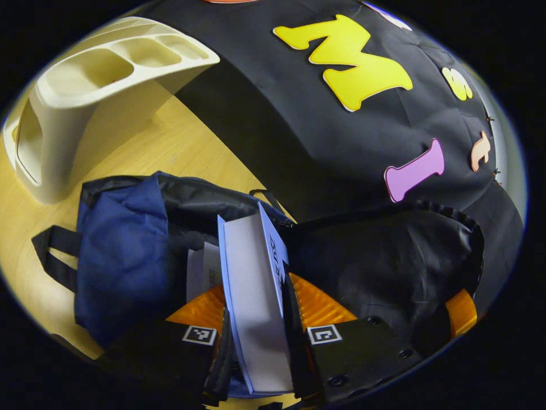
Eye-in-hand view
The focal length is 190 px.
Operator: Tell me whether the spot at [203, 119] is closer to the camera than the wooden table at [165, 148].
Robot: nope
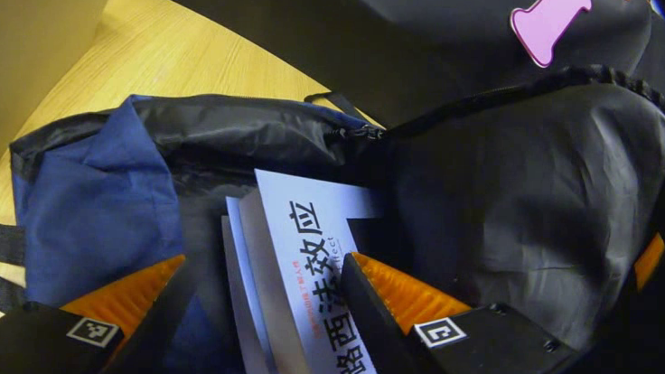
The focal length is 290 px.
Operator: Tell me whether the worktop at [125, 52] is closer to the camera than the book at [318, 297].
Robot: nope
